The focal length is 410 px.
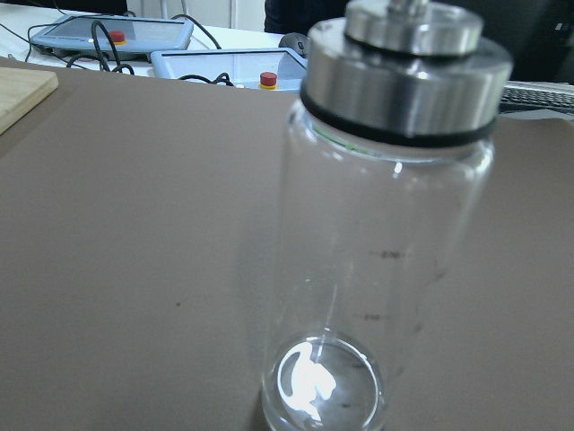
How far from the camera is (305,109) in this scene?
4.26 inches

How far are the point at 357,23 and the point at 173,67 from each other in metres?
0.723

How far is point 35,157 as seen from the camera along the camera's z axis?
13.43 inches

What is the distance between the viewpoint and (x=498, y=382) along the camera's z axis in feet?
0.712

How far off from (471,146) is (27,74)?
1.548 ft

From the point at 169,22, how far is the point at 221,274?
0.907 metres

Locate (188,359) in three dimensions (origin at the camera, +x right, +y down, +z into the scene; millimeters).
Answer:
(-50, 74, 210)

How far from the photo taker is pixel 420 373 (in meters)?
0.217

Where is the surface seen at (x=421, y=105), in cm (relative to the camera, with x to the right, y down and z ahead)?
(2.9, -2.4, 9.0)

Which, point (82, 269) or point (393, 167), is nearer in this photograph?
point (393, 167)

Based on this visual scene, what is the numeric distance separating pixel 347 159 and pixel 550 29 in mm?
562

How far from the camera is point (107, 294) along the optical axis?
9.34 inches

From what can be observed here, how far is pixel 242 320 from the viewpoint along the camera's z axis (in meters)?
0.233

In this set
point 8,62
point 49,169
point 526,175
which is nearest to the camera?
point 49,169

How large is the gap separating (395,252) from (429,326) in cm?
15.3

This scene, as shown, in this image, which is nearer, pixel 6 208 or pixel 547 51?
pixel 6 208

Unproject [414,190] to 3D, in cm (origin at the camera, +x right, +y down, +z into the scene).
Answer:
(3.1, -0.6, 10.1)

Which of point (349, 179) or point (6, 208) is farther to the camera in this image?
point (6, 208)

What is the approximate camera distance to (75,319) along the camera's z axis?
223 millimetres

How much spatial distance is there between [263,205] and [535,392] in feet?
0.682

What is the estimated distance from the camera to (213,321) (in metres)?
0.230

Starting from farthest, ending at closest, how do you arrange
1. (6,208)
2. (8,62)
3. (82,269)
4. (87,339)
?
1. (8,62)
2. (6,208)
3. (82,269)
4. (87,339)

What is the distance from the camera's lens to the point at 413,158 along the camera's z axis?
0.315 ft
